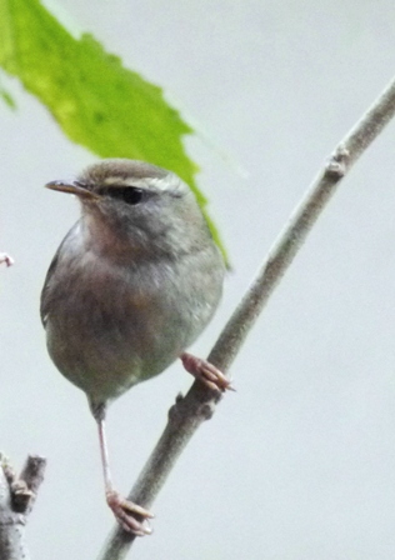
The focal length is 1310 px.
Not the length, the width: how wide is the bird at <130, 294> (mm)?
Approx. 45 mm.
